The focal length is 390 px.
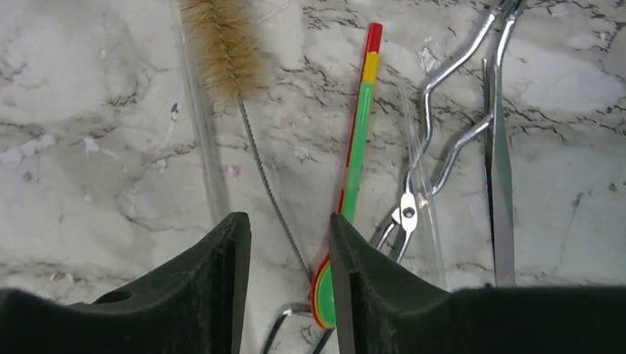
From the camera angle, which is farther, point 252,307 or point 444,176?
point 252,307

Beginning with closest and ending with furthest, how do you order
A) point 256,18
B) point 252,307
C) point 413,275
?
point 413,275 < point 256,18 < point 252,307

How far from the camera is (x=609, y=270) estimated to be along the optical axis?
0.198m

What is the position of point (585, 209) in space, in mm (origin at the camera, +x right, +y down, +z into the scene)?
(130, 15, 188)

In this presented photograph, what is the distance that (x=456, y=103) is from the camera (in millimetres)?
174

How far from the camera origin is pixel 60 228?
197 mm

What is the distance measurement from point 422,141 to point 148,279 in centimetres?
13.1

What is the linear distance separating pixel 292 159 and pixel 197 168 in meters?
0.046

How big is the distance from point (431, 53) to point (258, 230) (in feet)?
0.375

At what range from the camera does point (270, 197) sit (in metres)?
0.189

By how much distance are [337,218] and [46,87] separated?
0.148 m

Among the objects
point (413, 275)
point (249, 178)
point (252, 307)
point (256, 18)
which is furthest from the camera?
point (252, 307)

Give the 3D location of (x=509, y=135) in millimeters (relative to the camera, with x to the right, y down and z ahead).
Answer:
(88, -19, 178)

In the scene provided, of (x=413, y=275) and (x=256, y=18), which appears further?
(x=256, y=18)

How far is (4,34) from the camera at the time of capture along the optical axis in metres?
0.168

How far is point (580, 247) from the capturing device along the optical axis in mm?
194

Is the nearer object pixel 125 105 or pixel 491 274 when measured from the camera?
pixel 125 105

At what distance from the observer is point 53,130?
181 mm

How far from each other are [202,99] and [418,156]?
0.331 feet

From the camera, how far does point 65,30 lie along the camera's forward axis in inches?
6.58

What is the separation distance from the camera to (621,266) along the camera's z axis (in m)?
0.197

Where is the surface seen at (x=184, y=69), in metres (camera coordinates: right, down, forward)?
(-0.057, -0.048, 0.172)

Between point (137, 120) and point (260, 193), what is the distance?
0.218 feet
